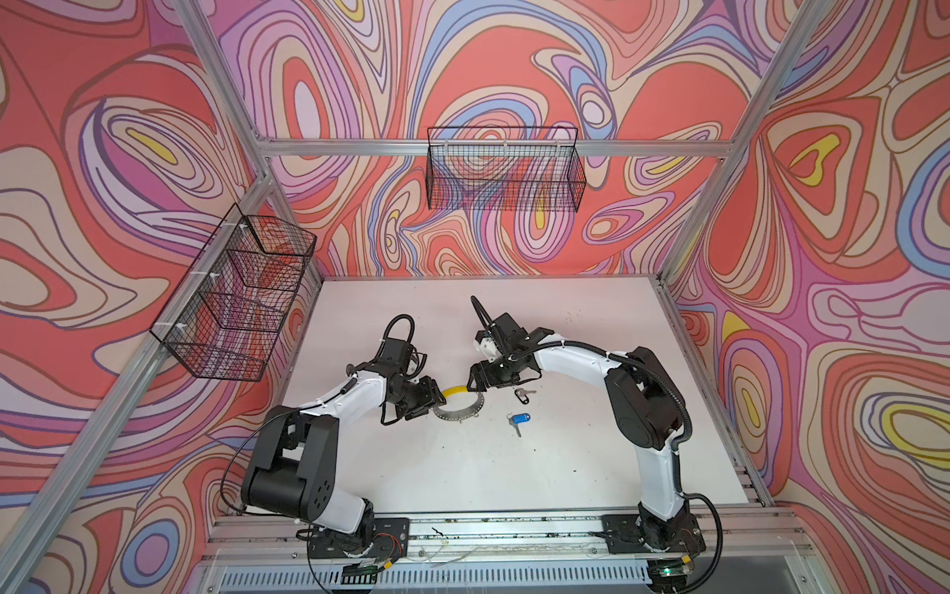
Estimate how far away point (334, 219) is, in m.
1.101
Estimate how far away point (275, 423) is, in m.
0.459
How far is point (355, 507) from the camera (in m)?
0.626
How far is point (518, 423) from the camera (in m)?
0.910
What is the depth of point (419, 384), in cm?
83.3
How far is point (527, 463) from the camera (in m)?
0.853
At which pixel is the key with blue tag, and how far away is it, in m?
(524, 418), 0.919 m
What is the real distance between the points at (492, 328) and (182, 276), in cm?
59.1
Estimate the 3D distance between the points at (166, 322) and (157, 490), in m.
0.290
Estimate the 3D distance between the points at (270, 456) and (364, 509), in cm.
27.4
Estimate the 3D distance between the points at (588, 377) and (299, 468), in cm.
44.5
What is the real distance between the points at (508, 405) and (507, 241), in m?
0.534
